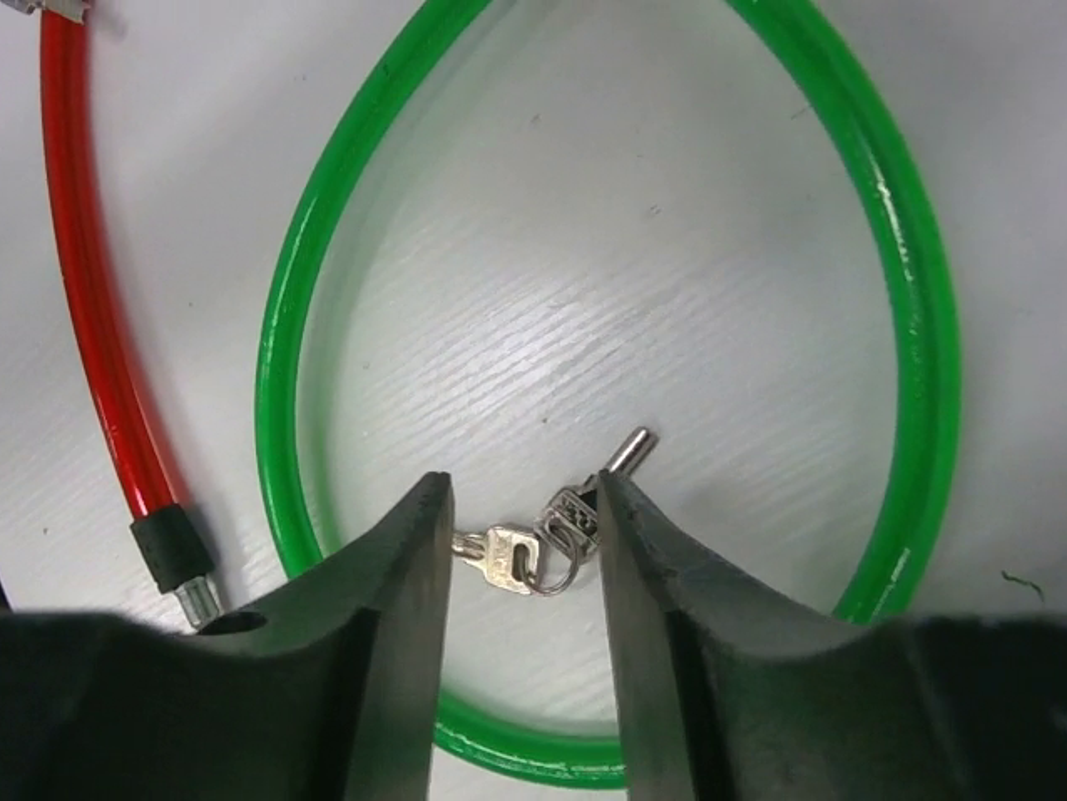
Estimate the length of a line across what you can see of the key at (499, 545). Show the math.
True size ≈ 1.6 cm
Edge pixels: (488, 580), (506, 526)
Size in pixels = √((506 − 488)² + (580 − 526)²) = 57 px
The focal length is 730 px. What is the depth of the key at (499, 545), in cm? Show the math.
Depth = focal length × true size / size in pixels = 730 × 1.6 / 57 = 20.5 cm
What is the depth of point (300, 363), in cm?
22.8
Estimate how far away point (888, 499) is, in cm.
15.7
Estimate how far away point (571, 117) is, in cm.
19.6
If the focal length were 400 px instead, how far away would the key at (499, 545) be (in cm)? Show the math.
Depth = focal length × true size / size in pixels = 400 × 1.6 / 57 = 11.2 cm
